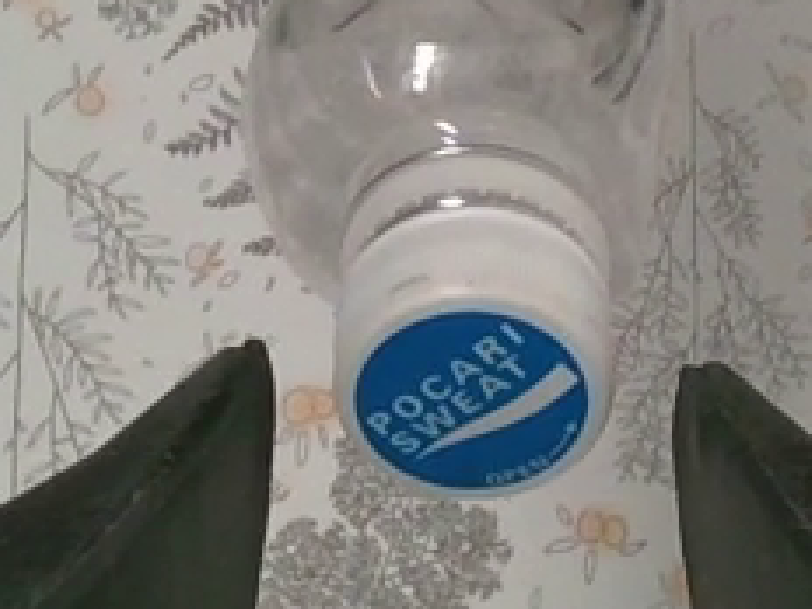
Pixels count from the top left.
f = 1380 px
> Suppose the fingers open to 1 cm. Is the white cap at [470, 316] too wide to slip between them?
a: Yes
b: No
a
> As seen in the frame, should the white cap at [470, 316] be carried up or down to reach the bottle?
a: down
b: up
b
